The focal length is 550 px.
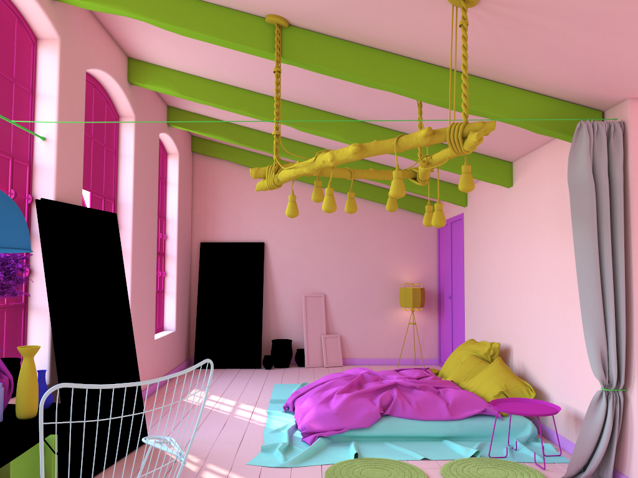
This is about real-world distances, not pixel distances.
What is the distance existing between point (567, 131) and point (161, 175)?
244 inches

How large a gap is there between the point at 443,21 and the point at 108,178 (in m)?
4.31

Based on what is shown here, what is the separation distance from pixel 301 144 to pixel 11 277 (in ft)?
18.4

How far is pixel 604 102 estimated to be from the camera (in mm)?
4298

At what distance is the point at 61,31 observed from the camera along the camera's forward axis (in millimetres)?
4688

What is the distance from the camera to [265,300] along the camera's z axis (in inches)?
392

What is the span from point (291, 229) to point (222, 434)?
16.6 ft

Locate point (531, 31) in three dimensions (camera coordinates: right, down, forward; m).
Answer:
(1.38, -1.39, 3.58)

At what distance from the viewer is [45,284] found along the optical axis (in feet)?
14.9

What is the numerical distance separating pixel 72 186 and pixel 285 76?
7.61 feet

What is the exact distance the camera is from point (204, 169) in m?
10.1

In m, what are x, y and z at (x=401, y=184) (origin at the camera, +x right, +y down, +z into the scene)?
(0.51, -0.38, 3.40)

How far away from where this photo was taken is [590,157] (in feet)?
13.7

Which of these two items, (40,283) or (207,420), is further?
(207,420)

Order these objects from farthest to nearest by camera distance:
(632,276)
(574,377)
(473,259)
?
(473,259) → (574,377) → (632,276)

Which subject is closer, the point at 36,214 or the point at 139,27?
the point at 36,214

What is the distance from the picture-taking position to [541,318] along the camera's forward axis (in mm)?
5644

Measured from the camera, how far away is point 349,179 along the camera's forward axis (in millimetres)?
4454

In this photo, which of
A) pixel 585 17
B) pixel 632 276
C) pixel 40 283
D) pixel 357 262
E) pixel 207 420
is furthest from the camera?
pixel 357 262

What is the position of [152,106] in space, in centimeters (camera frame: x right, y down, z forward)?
(-224, -188, 743)

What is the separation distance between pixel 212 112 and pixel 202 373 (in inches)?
163

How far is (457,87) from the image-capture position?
4436mm
